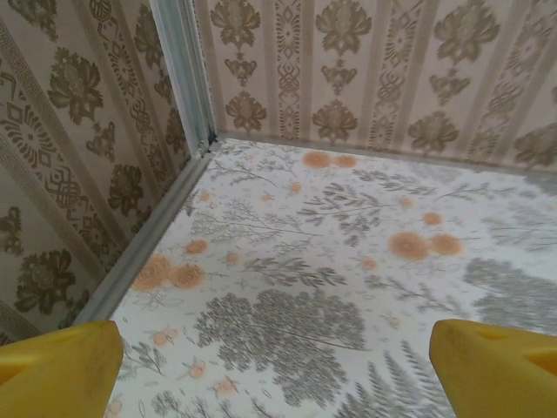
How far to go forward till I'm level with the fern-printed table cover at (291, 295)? About 19.7 centimeters, forward only.
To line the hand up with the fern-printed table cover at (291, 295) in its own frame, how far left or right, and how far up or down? Shift 0.7 centimeters right and 15.3 centimeters down.
